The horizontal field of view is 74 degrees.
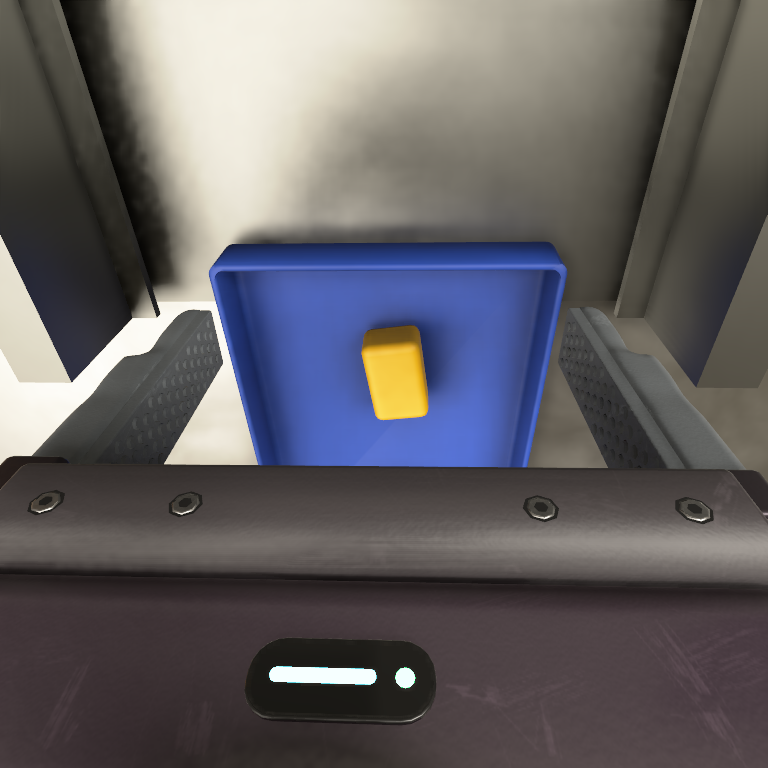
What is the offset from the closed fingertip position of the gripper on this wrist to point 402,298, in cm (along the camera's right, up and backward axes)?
(0.7, 2.3, -6.3)

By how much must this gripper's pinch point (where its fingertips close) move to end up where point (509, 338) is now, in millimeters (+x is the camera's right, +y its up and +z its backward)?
(57, 6, -72)

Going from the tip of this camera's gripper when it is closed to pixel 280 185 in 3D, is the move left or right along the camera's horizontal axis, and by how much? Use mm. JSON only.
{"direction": "left", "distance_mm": 43}

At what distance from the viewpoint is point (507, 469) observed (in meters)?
0.077

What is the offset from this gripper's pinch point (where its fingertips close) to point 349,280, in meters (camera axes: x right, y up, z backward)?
(-0.016, 0.030, -0.059)

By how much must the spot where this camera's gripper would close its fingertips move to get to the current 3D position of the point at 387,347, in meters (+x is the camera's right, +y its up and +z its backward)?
(0.000, 0.000, -0.056)

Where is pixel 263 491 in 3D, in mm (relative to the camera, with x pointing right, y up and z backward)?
(-18, -16, -75)

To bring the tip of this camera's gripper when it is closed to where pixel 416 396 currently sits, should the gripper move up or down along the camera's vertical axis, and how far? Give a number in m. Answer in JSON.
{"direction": "down", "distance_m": 0.021}

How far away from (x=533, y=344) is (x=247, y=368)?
0.134m

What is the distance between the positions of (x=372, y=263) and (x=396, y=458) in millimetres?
129

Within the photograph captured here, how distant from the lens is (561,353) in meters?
0.159

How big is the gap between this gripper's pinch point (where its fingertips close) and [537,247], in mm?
82

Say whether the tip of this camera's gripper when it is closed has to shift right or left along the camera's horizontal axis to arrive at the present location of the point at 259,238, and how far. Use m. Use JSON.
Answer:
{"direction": "left", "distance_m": 0.054}

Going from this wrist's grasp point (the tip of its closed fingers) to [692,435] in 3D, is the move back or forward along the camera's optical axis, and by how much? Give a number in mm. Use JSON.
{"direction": "back", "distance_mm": 62}

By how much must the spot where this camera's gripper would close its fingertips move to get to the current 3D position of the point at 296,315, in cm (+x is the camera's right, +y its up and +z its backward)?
(-4.2, 1.6, -7.1)

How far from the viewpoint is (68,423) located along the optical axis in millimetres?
111

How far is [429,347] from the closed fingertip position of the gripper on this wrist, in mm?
80

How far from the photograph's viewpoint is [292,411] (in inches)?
10.64

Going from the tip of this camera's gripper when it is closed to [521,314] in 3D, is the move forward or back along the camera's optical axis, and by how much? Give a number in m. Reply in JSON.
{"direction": "forward", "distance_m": 0.064}

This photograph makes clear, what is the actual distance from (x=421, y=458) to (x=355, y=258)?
0.430ft
